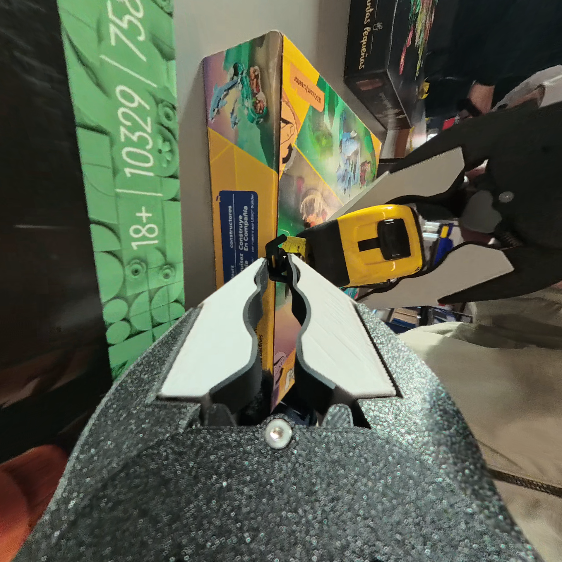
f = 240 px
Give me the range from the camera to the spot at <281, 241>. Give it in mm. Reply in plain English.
About 146 millimetres from the camera.
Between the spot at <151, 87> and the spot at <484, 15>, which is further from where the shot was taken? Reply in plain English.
It would be the spot at <484, 15>.
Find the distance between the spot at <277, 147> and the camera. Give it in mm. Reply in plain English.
Roughly 136 millimetres from the viewpoint.
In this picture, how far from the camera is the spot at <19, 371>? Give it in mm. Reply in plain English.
It's 60 millimetres away.
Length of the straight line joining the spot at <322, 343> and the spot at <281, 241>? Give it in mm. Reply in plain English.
~83 millimetres
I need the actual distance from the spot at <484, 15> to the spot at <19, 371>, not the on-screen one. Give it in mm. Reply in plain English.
1129 millimetres or so.
